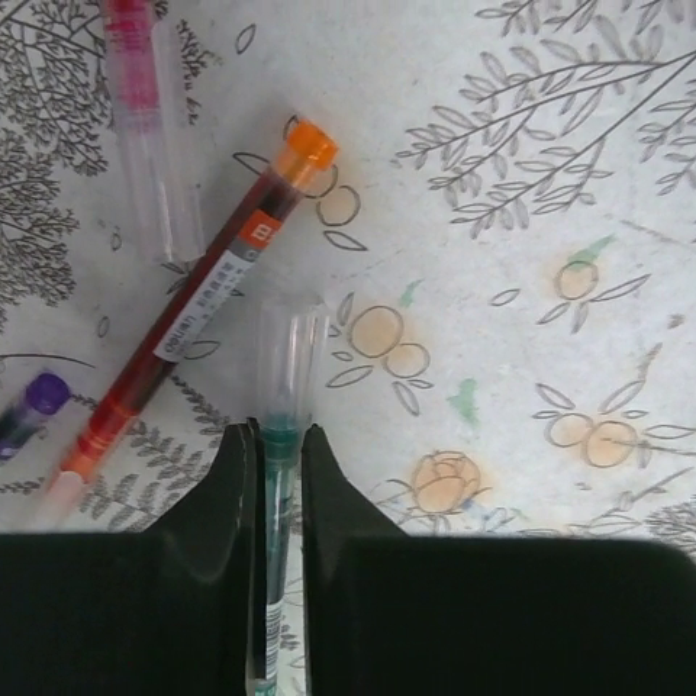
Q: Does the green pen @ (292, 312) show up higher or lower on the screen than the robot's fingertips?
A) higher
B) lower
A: A
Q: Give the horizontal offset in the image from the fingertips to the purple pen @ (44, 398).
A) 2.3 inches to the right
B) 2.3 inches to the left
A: B
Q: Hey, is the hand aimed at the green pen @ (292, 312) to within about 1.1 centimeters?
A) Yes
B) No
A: B
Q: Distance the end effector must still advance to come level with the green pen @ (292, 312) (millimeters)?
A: 16 millimeters.
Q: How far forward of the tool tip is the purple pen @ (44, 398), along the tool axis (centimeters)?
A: 0.7 centimeters.
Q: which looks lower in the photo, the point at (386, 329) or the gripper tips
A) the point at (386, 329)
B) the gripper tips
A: B
